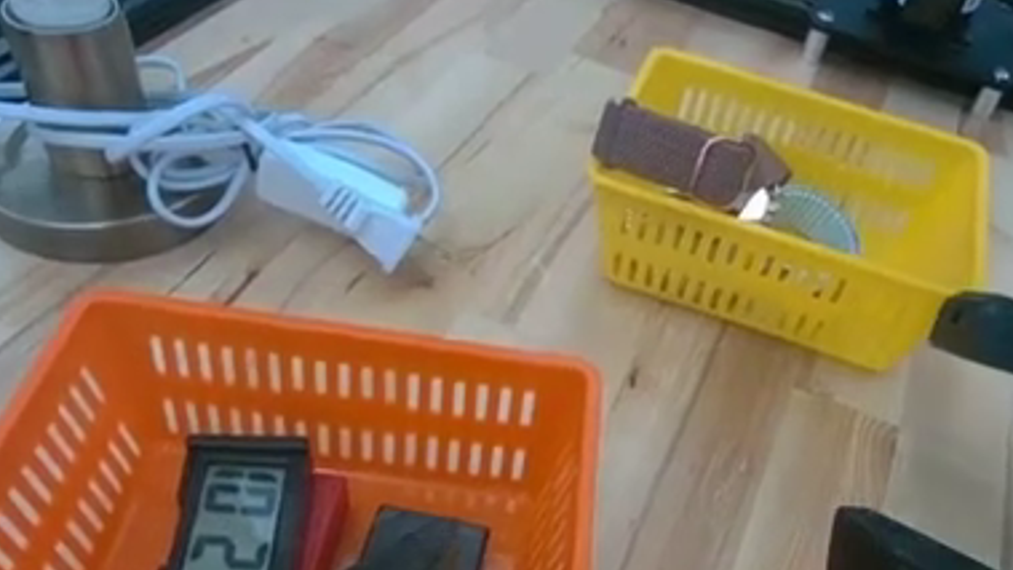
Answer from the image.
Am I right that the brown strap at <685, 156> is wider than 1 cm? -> yes
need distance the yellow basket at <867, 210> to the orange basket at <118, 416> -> 32.7 cm
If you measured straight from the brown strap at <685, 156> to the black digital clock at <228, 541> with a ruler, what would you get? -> 20.5 cm
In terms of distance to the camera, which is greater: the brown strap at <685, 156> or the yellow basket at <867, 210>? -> the yellow basket
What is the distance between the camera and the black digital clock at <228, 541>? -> 23.3 cm
